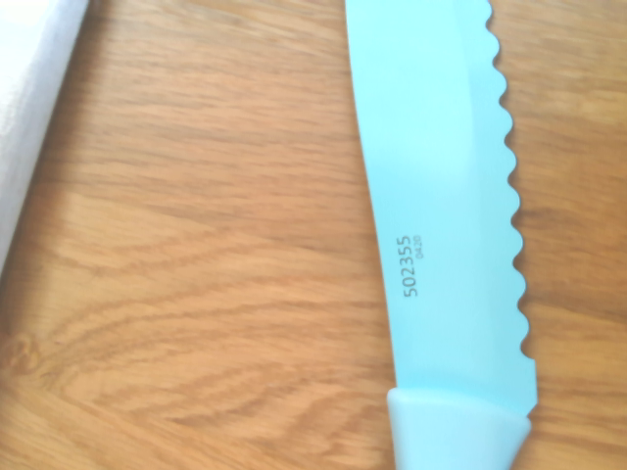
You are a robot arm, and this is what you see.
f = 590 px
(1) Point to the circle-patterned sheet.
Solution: not in view
